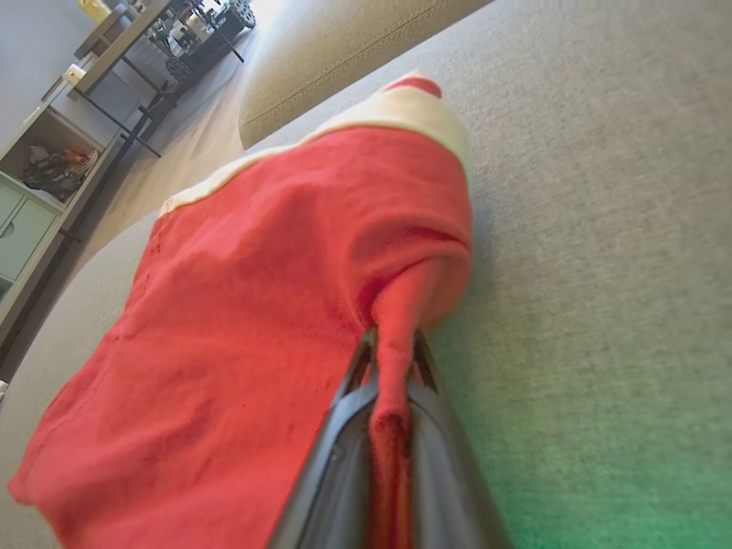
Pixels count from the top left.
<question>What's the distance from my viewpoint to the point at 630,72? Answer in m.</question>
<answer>0.13m</answer>
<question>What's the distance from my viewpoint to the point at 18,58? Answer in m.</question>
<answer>2.36m</answer>
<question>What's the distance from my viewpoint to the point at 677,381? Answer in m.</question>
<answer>0.08m</answer>
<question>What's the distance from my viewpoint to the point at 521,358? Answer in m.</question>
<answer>0.10m</answer>
